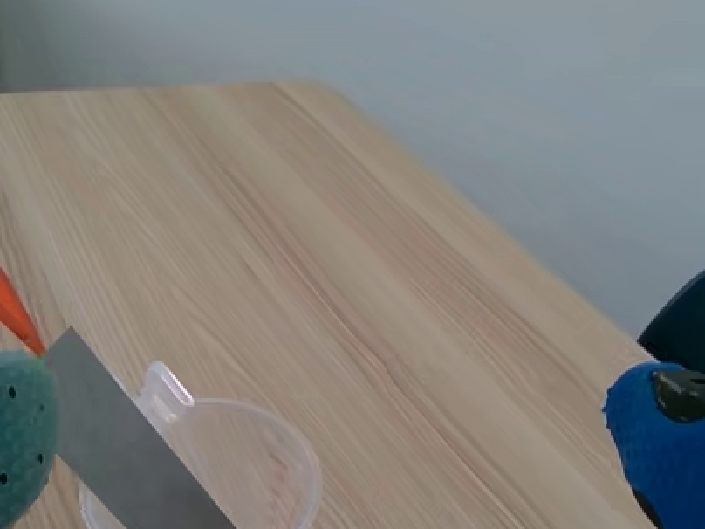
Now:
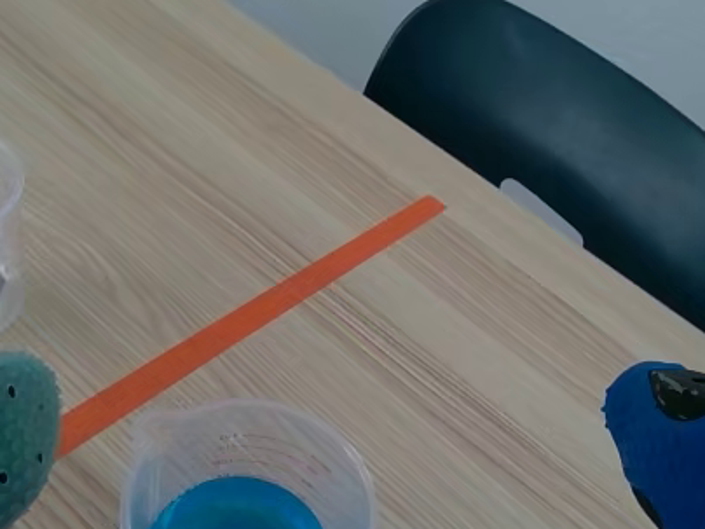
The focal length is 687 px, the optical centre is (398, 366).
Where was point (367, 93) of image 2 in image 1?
[644, 341]
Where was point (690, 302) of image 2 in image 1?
out of view
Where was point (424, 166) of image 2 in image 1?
out of view
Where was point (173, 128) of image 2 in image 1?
[451, 382]
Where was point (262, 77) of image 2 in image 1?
[545, 328]
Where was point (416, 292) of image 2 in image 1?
out of view
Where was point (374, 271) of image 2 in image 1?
out of view
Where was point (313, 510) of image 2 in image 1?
out of view
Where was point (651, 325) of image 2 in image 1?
out of view
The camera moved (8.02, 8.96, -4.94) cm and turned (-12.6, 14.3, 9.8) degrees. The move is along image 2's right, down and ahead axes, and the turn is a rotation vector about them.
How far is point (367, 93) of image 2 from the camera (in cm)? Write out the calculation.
In image 1: (644, 341)
Lens distortion: small
Without the rotation = (644, 341) rotated by (12.6, -14.3, -9.8) degrees = (448, 165)
Parallax in x = 448 - 367 = 81 px
Pixels from centre = 448 - 398 = 50 px
Depth = (focal length * move right - pixels from centre * move ahead) / parallax = (687 * 8.02 - 50 * (-4.94)) / 81 = (5509.74 - (-247)) / 81 = 5756.74 / 81 = 71.1 cm
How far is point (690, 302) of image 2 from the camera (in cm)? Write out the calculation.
In image 1: out of view, so can't triangulate
Depth ~ 57.2 cm
